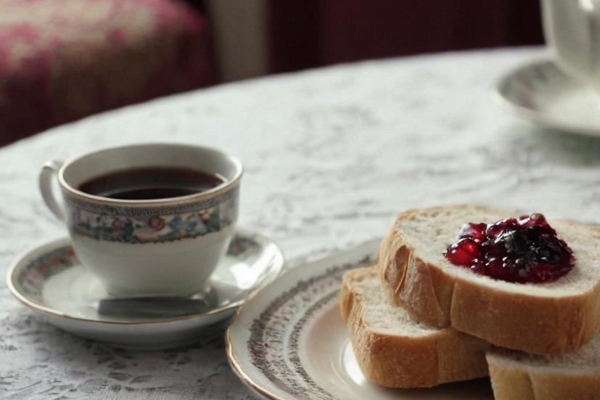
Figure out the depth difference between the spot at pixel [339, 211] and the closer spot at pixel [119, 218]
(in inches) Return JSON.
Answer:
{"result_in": 6.6}
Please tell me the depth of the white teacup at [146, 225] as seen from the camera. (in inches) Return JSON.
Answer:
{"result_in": 27.3}
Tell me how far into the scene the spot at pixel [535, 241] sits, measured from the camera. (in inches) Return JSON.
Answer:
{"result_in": 26.3}
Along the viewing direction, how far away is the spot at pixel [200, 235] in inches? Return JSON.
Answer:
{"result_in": 27.7}
